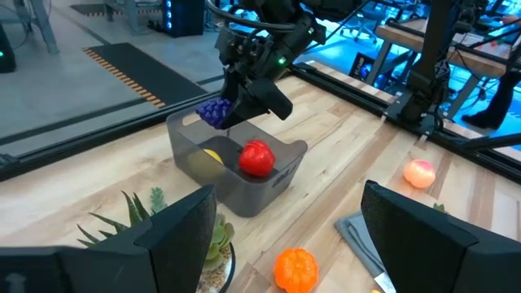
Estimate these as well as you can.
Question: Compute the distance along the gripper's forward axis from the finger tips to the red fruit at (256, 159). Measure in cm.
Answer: 29.4 centimetres.

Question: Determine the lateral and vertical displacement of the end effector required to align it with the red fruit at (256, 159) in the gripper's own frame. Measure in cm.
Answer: It's 2.1 centimetres left and 10.3 centimetres down.

